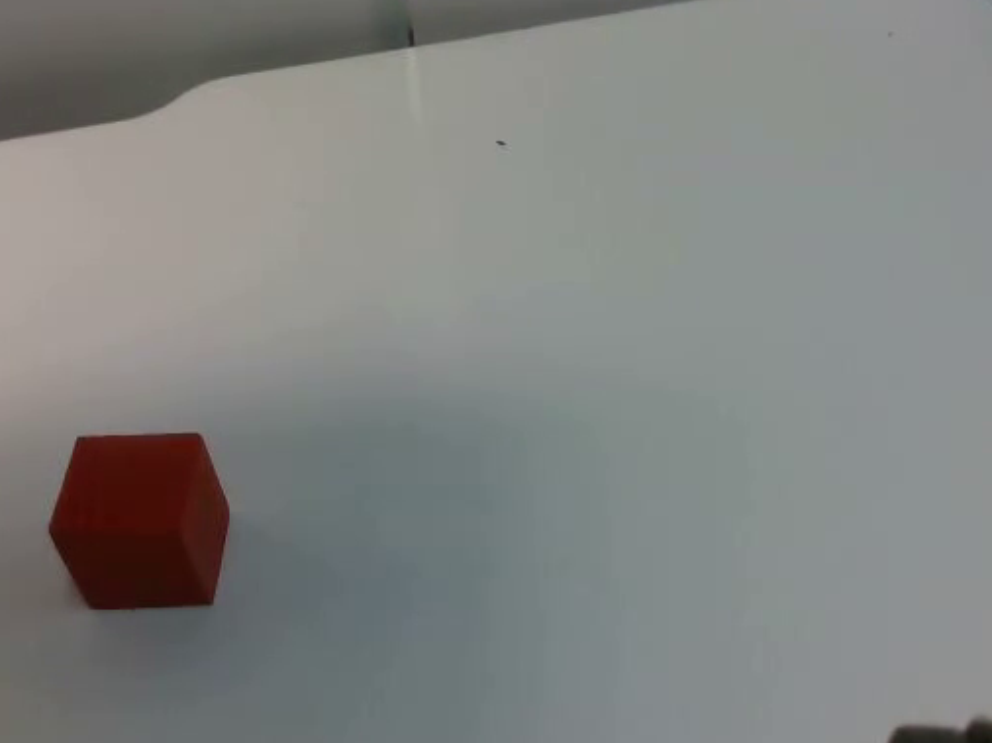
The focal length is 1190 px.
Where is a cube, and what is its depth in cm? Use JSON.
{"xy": [140, 520], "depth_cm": 44.6}
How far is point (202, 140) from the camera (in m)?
0.70
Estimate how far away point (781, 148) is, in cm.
66.7
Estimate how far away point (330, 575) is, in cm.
49.1
